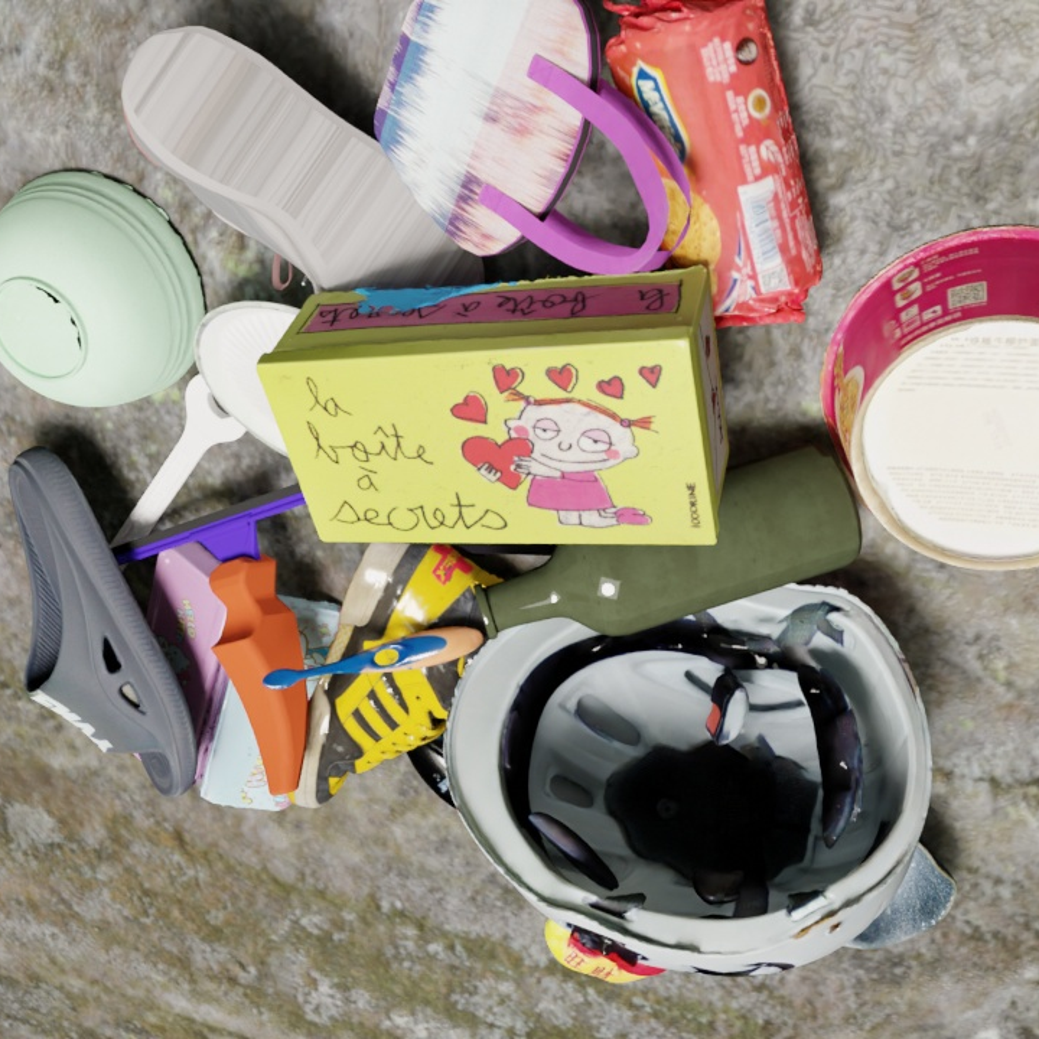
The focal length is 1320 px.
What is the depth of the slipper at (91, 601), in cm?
90.6
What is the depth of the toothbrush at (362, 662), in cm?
79.9
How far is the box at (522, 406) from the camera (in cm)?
67.8
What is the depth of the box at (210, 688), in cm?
96.8
